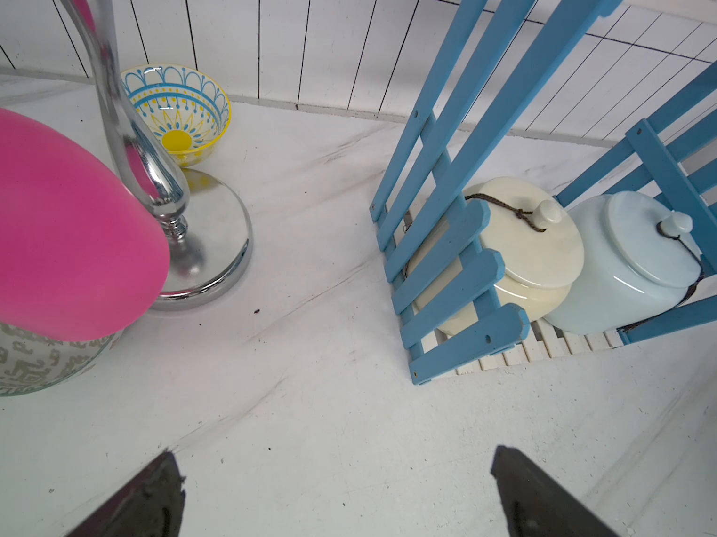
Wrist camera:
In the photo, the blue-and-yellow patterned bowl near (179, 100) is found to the left of the gripper.
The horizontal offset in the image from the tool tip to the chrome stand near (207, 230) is 0.122 m left.
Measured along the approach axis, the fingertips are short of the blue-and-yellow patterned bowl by 0.349 m.
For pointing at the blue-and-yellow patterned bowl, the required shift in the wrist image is up.
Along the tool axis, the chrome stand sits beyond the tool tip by 0.240 m.
